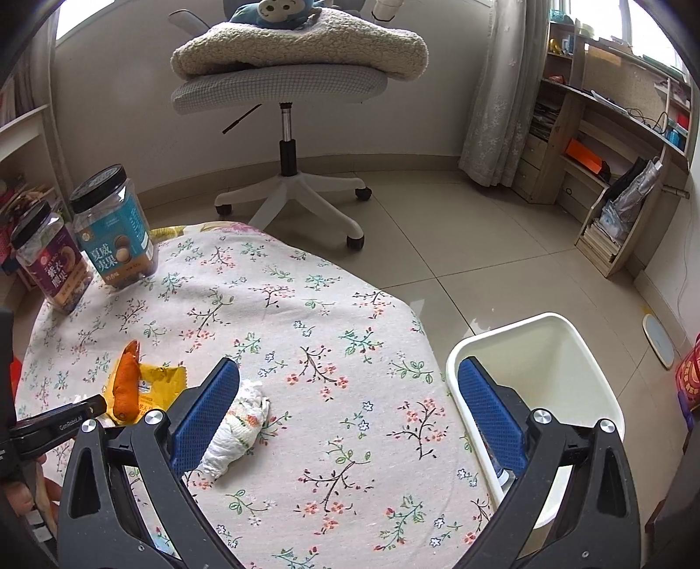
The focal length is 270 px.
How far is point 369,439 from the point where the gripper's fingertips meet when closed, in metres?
0.11

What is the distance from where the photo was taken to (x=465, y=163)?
3.819 feet

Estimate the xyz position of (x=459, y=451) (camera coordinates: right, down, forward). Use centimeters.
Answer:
(9.2, 14.0, 18.4)

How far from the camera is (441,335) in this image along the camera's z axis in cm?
59.0

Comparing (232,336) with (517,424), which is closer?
(517,424)

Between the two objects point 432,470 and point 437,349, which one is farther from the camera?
point 437,349

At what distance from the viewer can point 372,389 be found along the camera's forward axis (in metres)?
0.23

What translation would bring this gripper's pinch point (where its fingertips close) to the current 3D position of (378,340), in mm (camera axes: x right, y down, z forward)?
(27, 17, 136)

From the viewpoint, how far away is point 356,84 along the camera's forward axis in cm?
41.7

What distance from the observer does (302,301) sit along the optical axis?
0.955 feet

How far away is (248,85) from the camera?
1.225 feet

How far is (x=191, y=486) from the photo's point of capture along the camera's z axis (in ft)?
0.48

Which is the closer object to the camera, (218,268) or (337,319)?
(337,319)

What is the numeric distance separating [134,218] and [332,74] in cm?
42.0

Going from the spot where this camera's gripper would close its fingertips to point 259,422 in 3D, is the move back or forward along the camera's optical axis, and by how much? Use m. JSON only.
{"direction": "forward", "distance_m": 0.054}

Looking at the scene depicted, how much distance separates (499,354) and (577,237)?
4.133 feet

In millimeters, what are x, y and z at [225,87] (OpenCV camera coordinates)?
(-233, -371, 364)

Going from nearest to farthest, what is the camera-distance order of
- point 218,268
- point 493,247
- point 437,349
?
1. point 218,268
2. point 437,349
3. point 493,247

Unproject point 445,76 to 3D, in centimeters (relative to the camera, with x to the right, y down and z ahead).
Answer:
(46.0, -100.7, 94.9)

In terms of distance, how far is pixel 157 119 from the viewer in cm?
73.4

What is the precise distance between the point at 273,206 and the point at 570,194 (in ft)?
5.44

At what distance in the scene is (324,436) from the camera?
0.643ft

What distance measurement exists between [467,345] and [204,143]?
1183mm

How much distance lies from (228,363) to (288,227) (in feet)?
2.61

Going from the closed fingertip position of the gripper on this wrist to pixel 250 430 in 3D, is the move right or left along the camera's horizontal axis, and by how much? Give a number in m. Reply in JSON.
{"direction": "left", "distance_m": 0.077}

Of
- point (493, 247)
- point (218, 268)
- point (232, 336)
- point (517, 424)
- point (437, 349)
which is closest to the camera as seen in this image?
point (517, 424)

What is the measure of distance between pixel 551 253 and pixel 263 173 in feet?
4.18
